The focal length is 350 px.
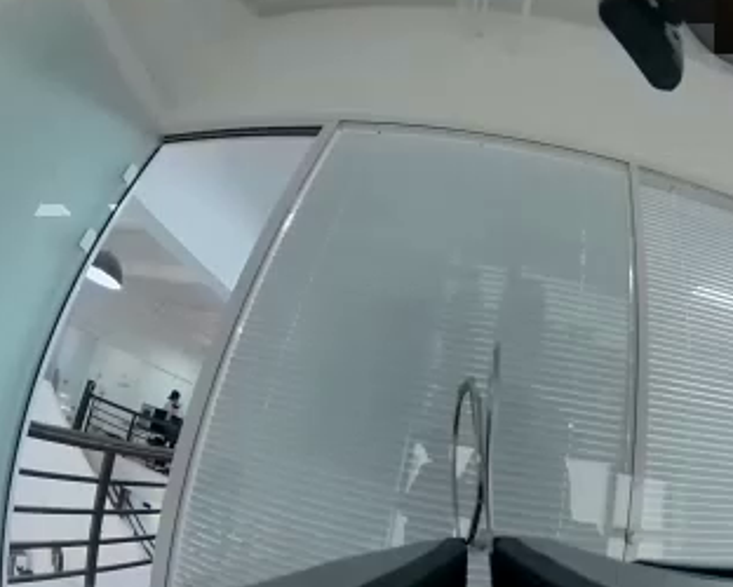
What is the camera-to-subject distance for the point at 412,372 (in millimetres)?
802

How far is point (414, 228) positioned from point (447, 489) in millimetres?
680

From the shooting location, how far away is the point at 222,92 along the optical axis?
1.492 meters

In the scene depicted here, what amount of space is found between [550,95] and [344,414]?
122.6 cm

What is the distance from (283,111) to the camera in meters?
1.309

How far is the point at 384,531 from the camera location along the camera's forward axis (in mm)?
646

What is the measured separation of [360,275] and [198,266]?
153.8 centimetres

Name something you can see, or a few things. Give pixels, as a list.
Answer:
- thin wire-framed glasses [473, 447]

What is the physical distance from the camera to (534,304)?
2.648 ft

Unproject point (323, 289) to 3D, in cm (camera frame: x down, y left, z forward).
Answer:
(-1.0, 11.4, 97.4)

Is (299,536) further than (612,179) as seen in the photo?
No

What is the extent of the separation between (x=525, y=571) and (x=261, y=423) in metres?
0.869

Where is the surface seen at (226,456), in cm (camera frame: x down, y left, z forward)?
(37.9, 36.1, 83.3)

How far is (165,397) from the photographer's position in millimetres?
3829

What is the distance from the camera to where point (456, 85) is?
46.75 inches

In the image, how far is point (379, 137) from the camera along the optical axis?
1202 millimetres

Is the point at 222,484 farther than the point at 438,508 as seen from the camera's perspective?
Yes

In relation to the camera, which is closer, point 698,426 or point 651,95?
point 698,426
